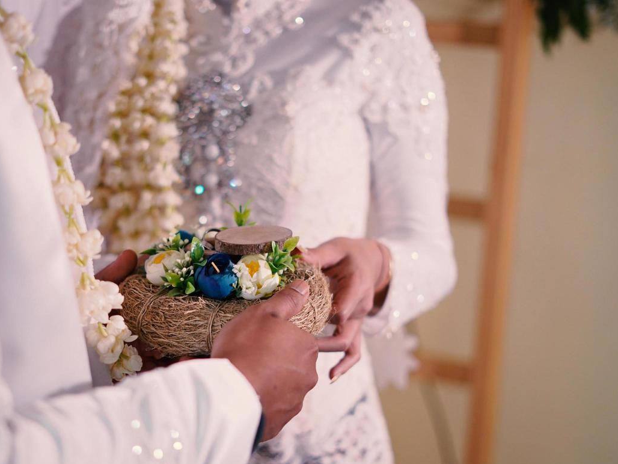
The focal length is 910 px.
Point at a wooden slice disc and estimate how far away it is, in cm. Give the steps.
Location: (251, 239)
Endpoints: (216, 243), (291, 235)
Size in pixels = sqrt((291 - 216)**2 + (243 - 235)**2) = 75 px
Physical size ~ 7.2 cm
Distance = focal length * physical size / size in pixels = 910 * 7.2 / 75 = 87.4 cm
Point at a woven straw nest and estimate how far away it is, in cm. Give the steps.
Location: (206, 314)
Endpoints: (124, 319), (331, 303)
Size in pixels = sqrt((331 - 124)**2 + (319 - 303)**2) = 208 px
Physical size ~ 18.8 cm
Distance = focal length * physical size / size in pixels = 910 * 18.8 / 208 = 82.2 cm
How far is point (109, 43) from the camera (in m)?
1.106
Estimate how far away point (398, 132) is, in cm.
115.0
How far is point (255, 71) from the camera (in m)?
1.151
